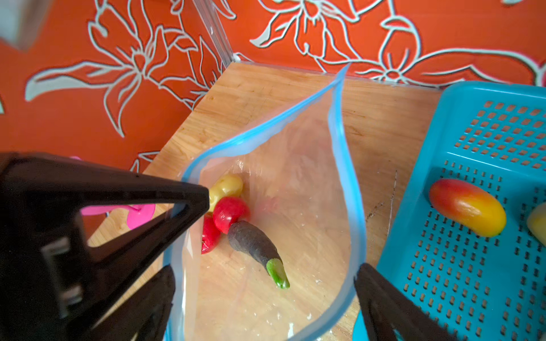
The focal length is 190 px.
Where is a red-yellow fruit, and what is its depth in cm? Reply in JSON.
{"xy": [466, 206], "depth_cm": 24.3}
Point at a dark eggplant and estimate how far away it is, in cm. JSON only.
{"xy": [251, 241], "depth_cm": 21.8}
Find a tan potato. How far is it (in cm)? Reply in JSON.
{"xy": [225, 185], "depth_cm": 35.3}
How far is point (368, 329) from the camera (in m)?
0.085
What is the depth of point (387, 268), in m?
0.188
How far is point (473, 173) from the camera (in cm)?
29.5
